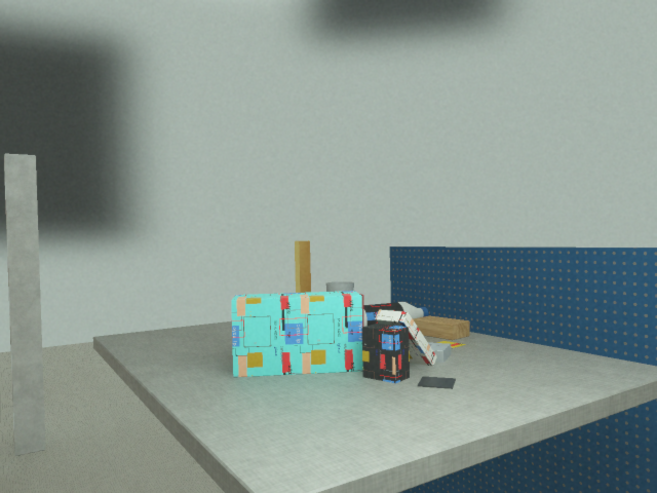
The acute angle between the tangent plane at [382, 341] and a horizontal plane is 90 degrees.
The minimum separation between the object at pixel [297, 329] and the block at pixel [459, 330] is 263mm.
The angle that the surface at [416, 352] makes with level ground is 44 degrees.
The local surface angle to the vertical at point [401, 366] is 0 degrees.
